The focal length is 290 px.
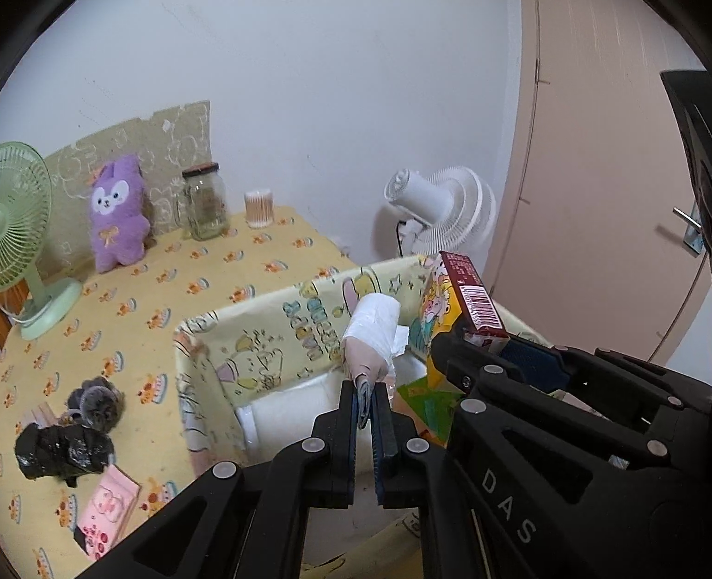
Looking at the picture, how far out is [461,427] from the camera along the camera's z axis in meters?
0.063

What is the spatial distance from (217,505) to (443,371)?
10.7 cm

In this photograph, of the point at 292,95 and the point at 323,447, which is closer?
the point at 323,447

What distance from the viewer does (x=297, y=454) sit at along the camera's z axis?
6.9 centimetres

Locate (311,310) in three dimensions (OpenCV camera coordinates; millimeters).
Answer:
(-29, 13, 185)

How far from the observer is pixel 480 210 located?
60.0 cm

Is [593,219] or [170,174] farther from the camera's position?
[593,219]

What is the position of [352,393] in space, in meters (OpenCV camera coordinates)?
(-0.001, 0.041, 0.107)

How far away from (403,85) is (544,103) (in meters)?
0.569

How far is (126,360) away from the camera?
233 mm

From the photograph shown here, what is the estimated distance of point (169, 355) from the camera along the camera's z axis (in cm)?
24.7

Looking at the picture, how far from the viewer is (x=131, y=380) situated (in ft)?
0.702

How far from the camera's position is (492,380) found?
0.077 meters

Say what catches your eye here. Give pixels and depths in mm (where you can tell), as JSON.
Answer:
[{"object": "open yellow cartoon-print fabric bin", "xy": [264, 334], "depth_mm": 175}, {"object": "black crumpled bag", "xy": [60, 454]}, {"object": "pink packet", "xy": [109, 510]}, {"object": "yellow tablecloth", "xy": [139, 288], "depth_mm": 349}, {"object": "green fan", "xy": [14, 223]}]

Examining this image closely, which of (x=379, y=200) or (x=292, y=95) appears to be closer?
(x=292, y=95)

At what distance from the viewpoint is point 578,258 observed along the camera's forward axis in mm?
782

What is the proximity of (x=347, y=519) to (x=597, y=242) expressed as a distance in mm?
1047

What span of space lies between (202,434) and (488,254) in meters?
1.281
